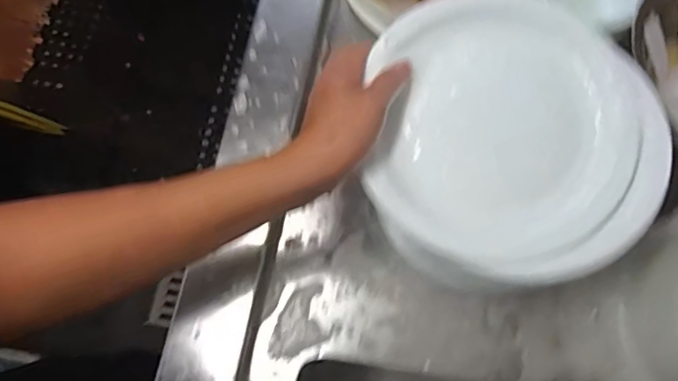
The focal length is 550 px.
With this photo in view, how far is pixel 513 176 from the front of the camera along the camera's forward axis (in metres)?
0.449

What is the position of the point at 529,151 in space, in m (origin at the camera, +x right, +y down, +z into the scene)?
(0.160, -0.033, 0.451)

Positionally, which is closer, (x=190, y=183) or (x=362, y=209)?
(x=190, y=183)

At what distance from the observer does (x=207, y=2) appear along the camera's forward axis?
1.714m

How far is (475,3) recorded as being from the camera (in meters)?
0.466

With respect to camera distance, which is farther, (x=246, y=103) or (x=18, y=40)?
(x=18, y=40)

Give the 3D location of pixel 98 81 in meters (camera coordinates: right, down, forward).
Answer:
(-0.688, -0.317, 1.628)

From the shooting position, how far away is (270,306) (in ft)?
1.815

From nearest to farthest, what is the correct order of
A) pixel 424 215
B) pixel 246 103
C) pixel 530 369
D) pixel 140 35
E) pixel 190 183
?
pixel 190 183 → pixel 424 215 → pixel 530 369 → pixel 246 103 → pixel 140 35

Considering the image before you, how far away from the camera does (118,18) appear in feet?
5.519

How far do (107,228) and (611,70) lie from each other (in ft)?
1.355

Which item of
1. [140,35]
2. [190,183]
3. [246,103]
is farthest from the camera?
[140,35]

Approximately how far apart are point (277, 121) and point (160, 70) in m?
1.200

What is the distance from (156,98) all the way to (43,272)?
1323mm

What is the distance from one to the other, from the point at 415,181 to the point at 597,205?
0.145 meters

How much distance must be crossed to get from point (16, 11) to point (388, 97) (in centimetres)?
170.7

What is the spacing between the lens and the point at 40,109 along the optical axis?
1.602 meters

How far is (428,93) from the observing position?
46.6cm

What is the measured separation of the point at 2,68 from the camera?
1.659m

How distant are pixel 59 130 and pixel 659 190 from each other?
1.476 m

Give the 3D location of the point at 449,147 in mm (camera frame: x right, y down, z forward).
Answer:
(94, -37, 459)

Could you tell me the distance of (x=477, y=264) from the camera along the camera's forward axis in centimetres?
42.9

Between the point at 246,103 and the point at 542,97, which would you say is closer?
the point at 542,97
